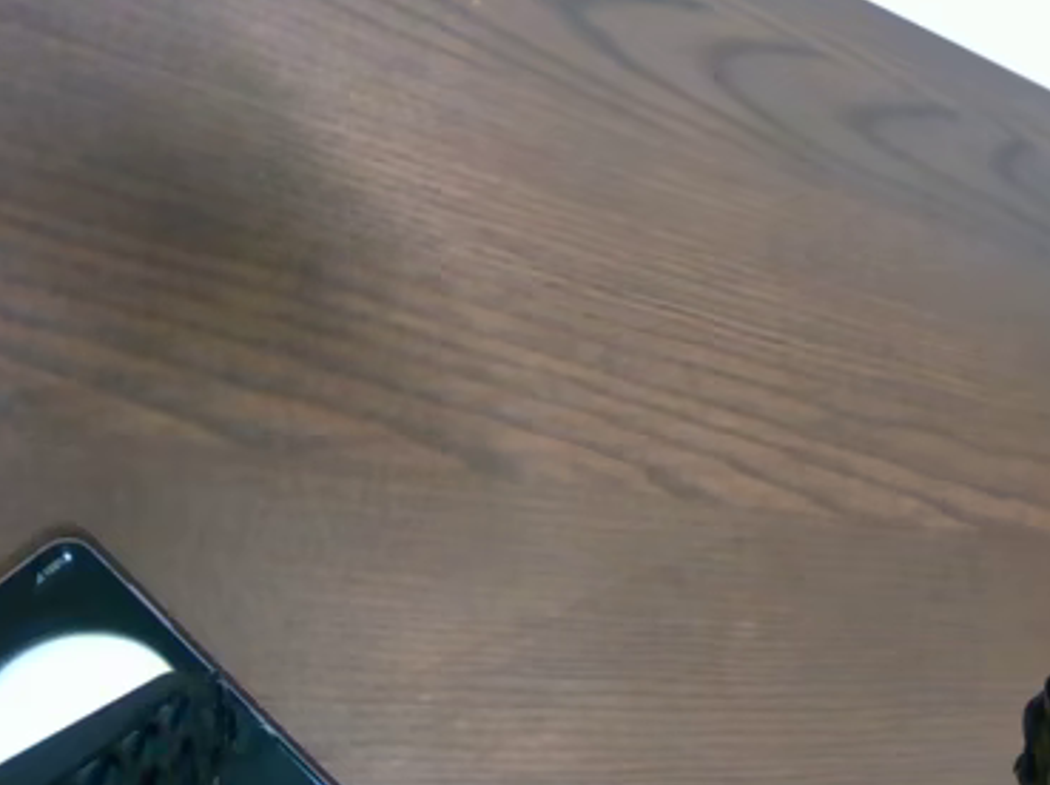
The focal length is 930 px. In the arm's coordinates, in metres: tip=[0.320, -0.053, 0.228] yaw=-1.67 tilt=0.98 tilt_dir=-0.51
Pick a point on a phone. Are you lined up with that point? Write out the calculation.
Phone: at (64, 638)
Going straight down, the gripper lands at: (227, 774)
Gap right in the picture ≈ -0.053 m
Gap up in the picture ≈ 0.035 m
Picture right, in the arm's axes = (cos(yaw), sin(yaw)) = (cos(-1.67), sin(-1.67)) = (-0.099, -0.995)
Picture up, in the arm's axes = (-sin(yaw), cos(yaw)) = (0.995, -0.099)
Move = gap right × picture right + gap up × picture up = -0.053 × (-0.099, -0.995) + 0.035 × (0.995, -0.099) = (0.040, 0.049) m
Target = tip + move = (0.320, -0.053) + (0.040, 0.049) = (0.360, -0.004) m
Distance to move = √(0.040² + 0.049²) = 0.063 m
Lined up (within 0.02 m)? 0.063 ≥ 0.02, so no
